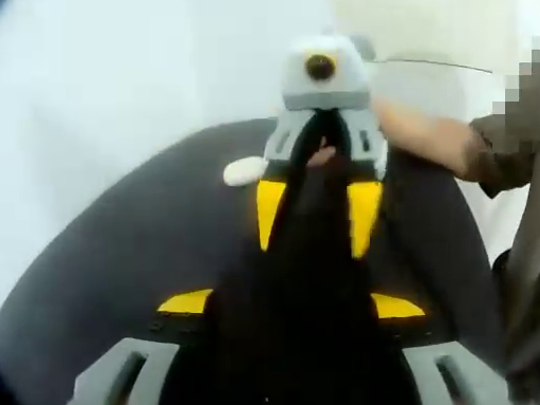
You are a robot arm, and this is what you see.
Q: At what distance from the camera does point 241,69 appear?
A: 60.2 centimetres
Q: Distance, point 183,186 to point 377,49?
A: 57.0 centimetres
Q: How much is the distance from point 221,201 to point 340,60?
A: 21.1 centimetres
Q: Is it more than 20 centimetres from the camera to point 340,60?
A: no
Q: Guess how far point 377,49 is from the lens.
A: 43.4 centimetres
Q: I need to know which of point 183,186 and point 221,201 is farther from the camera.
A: point 183,186
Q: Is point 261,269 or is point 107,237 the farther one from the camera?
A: point 107,237
